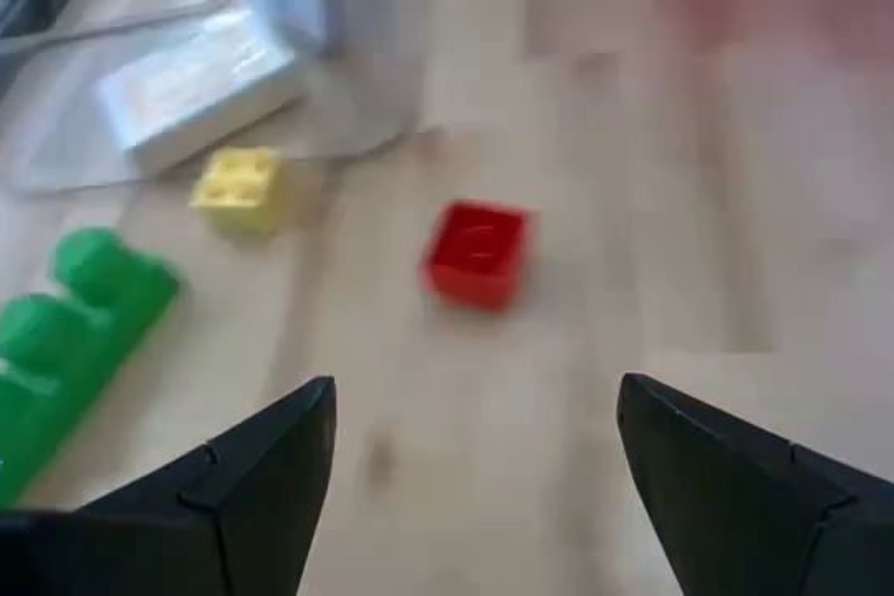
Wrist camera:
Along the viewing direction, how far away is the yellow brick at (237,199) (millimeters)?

224 mm

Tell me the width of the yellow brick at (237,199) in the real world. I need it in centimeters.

3.5 cm

